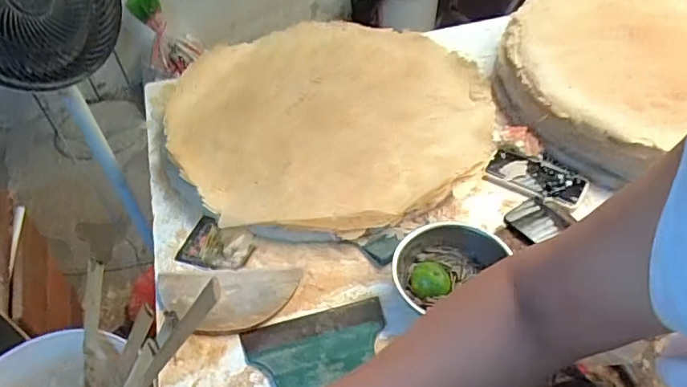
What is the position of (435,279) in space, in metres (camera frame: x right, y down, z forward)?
(0.127, 0.119, 0.708)

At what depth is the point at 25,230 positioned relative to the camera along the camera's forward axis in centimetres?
122.4

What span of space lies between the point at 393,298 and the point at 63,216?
1.62 metres

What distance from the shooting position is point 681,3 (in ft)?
3.54

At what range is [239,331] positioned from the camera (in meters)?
0.71

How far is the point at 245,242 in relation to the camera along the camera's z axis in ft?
2.66

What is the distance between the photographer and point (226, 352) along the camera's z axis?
0.69 metres

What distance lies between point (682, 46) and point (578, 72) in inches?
9.71

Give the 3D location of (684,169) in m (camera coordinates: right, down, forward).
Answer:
(0.165, -0.011, 0.248)

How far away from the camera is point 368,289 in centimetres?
75.8

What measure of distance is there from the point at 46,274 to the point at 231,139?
2.184ft

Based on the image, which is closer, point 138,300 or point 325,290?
point 325,290

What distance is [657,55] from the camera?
96.6cm

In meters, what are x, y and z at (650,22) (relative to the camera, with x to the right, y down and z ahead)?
(0.618, -0.343, 1.034)

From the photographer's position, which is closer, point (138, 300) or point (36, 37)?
point (36, 37)

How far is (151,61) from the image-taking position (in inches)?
84.00

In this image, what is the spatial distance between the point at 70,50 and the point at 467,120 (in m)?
0.70

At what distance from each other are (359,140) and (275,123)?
165 mm

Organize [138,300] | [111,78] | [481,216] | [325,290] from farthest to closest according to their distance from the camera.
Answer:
[111,78] → [138,300] → [481,216] → [325,290]

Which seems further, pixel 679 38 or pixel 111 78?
pixel 111 78

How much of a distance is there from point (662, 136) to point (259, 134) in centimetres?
67.4

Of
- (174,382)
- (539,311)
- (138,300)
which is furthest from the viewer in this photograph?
(138,300)

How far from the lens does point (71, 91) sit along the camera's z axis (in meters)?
1.02
